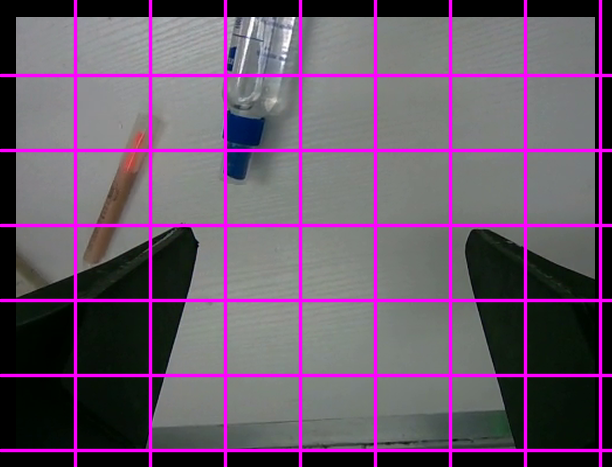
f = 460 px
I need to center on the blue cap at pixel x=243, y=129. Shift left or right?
left
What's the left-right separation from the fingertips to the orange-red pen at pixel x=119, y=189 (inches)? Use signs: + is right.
-5.5
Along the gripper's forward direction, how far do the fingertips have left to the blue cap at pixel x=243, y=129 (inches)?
4.1
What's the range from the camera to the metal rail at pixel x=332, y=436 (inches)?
12.1
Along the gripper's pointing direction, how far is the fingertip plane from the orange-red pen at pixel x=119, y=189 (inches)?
4.3
